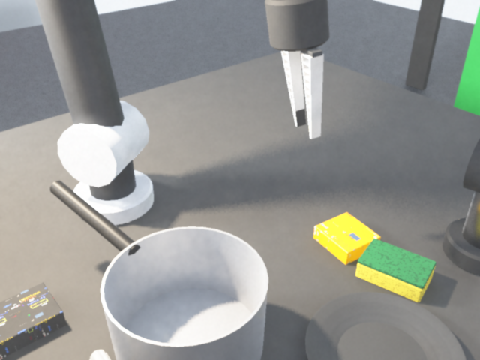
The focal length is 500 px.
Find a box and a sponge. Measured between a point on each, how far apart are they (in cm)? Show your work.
Box: pixel (344, 237), depth ≈ 81.0 cm
Sponge: pixel (395, 269), depth ≈ 73.6 cm
Gap across the image ≈ 7.1 cm
Depth gap = 81.0 − 73.6 = 7.4 cm
Total distance = √(gap across the image² + depth gap²) = √(7.1² + 7.4²) = 10.3 cm
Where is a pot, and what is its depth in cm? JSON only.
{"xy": [179, 291], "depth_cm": 73.9}
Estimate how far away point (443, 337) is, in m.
0.656
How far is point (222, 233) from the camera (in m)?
0.679
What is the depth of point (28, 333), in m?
0.653
